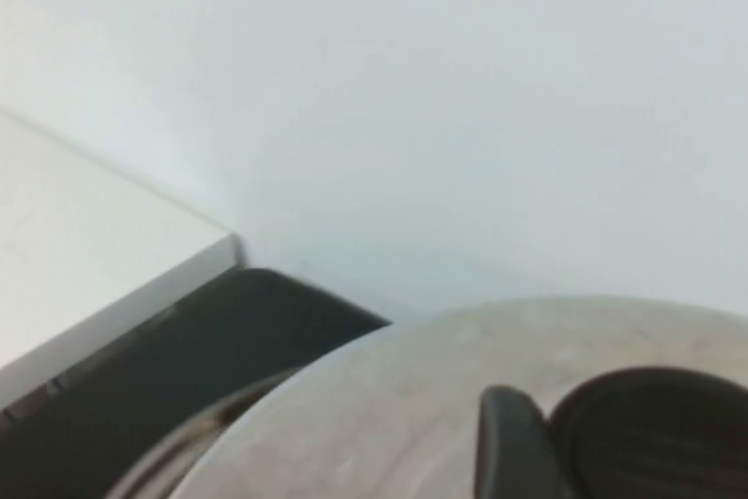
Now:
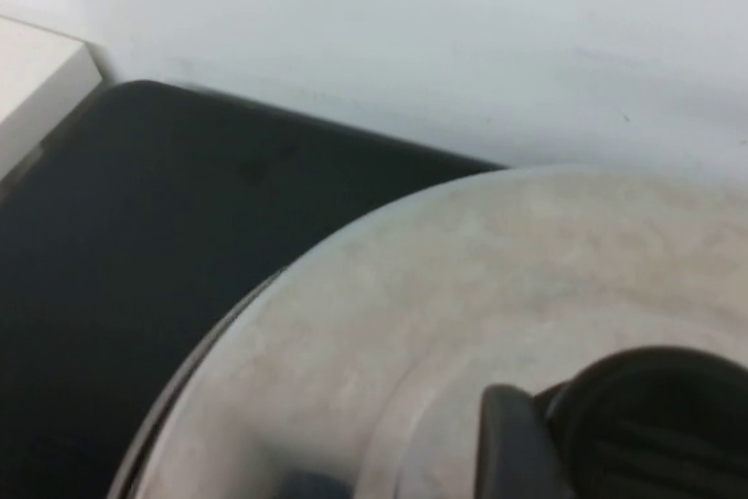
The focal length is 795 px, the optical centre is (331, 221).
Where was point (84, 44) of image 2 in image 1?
[231, 233]
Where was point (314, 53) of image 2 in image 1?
[400, 272]
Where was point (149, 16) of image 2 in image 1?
[283, 222]
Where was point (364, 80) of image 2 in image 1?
[434, 299]
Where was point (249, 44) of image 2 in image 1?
[352, 256]
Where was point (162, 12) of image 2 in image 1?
[293, 220]
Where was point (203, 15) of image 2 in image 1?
[322, 228]
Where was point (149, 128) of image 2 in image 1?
[261, 304]
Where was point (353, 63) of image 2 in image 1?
[428, 284]
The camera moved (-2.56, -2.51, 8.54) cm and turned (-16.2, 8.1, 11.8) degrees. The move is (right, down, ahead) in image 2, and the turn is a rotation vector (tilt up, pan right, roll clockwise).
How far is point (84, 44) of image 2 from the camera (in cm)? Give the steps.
Same point in image 1: (231, 233)
Lens distortion: small
Without the rotation = (231, 233) rotated by (16.2, -8.1, -11.8) degrees = (89, 35)
Disparity in y = 35 - 44 = -9 px, too small to triangulate
Depth by eye ~ 42.3 cm
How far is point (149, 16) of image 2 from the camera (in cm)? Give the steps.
Same point in image 1: (283, 222)
Lens distortion: small
Without the rotation = (283, 222) rotated by (16.2, -8.1, -11.8) degrees = (142, 13)
Disparity in x = 142 - 149 = -7 px, too small to triangulate
Depth by eye ~ 39.7 cm
